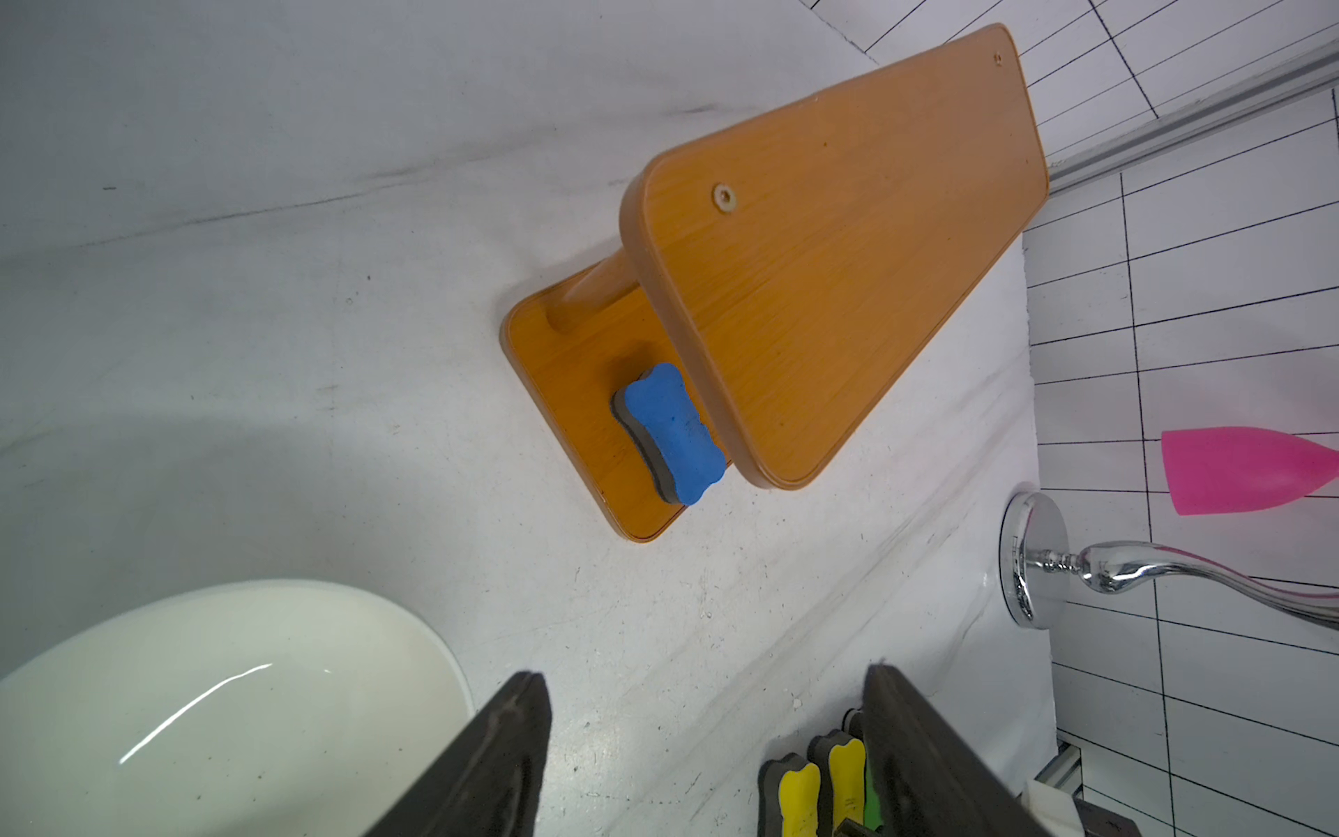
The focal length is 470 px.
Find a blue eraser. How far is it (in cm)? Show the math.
Location: (653, 405)
Edges: (639, 378), (702, 492)
Span in the image = sqrt((702 - 639)**2 + (492 - 378)**2) = 130 px
True span ~ 6.8 cm
Depth = focal length * true span / span in the image = 470 * 6.8 / 130 = 24.6 cm
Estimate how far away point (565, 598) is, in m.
0.242
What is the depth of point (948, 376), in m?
0.493
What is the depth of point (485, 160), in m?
0.234
